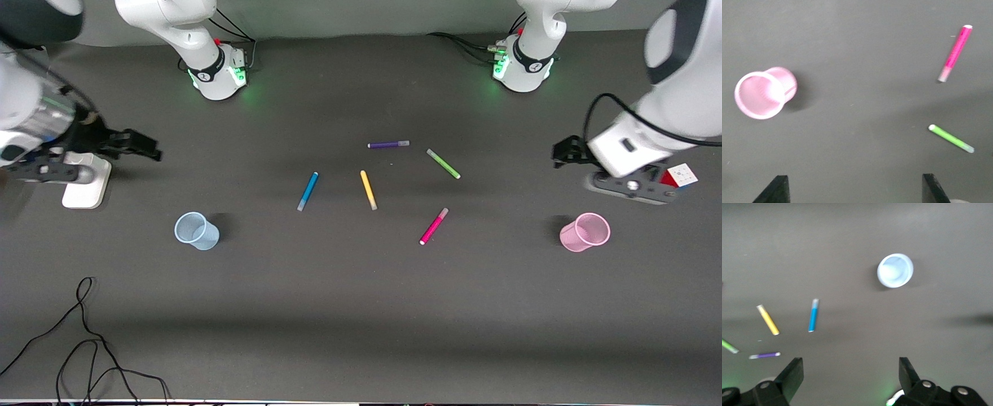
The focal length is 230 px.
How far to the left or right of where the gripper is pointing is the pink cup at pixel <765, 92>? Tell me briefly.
Should be 230 millimeters to the left.
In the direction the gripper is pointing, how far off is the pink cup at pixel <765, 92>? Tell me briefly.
Roughly 357 millimeters ahead of the tips.
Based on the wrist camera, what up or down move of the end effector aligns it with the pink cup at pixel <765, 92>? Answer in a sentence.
I'd say 55 millimeters up.
